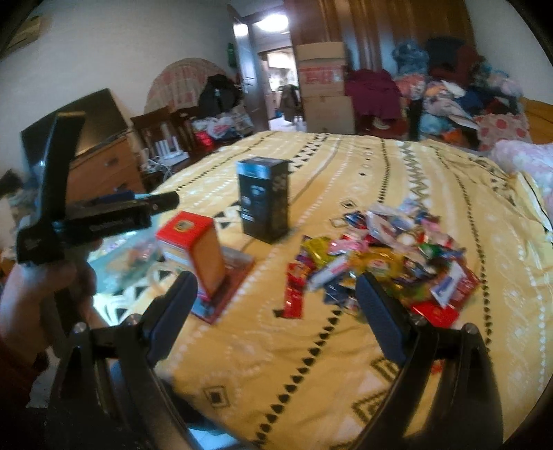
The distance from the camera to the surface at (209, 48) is 194.4 centimetres.
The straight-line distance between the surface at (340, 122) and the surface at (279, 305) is 161.6 centimetres.
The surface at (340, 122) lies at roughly 154.5 centimetres from the camera.
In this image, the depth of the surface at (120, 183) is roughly 117.5 centimetres.
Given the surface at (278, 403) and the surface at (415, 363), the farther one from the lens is the surface at (278, 403).
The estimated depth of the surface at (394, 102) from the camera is 122.1 centimetres.
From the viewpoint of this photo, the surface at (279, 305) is 36.1 centimetres away.
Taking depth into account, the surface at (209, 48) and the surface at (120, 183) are 207.8 centimetres apart.
